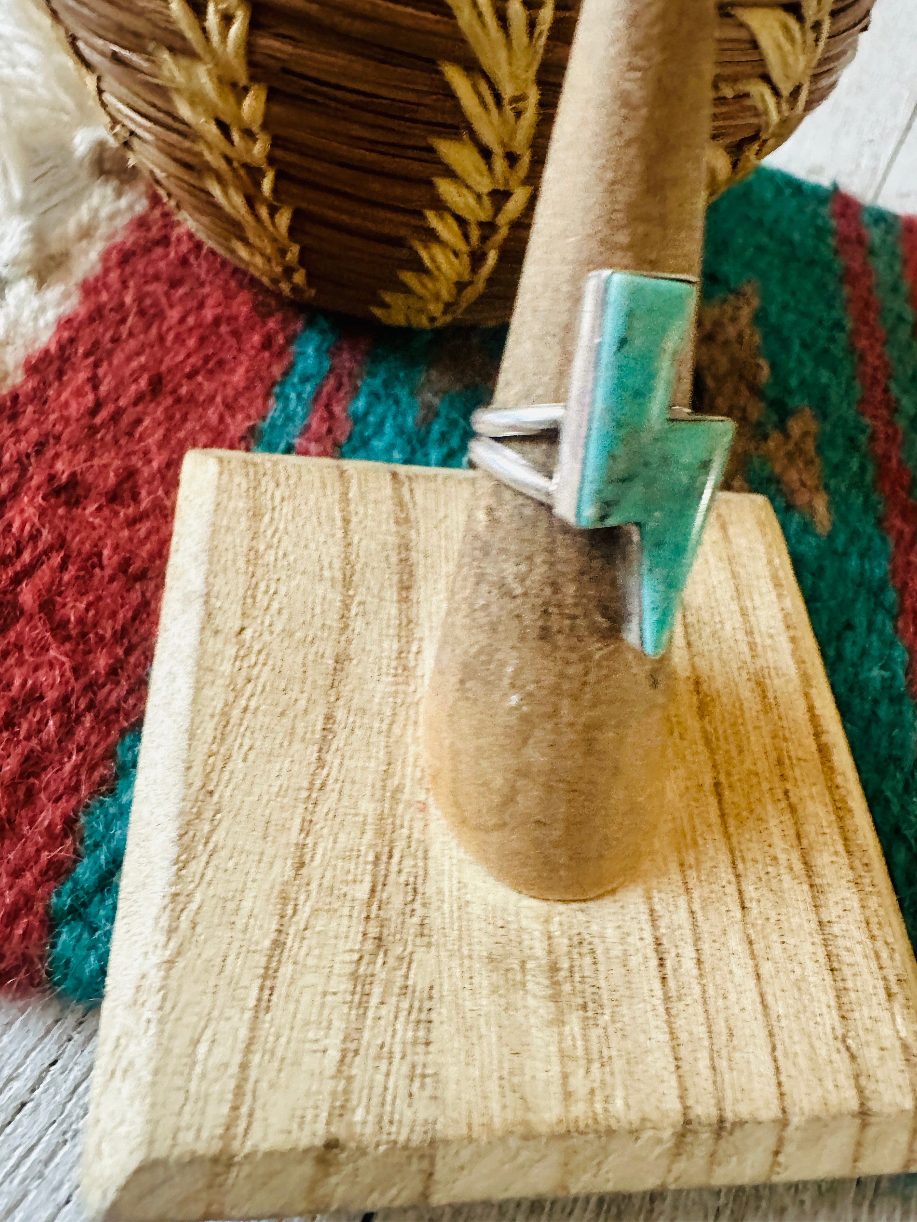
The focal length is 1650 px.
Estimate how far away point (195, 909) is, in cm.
14.8
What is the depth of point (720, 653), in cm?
18.0
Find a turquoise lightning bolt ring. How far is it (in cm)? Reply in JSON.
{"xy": [623, 436], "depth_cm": 13.2}
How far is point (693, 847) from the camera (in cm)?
16.1
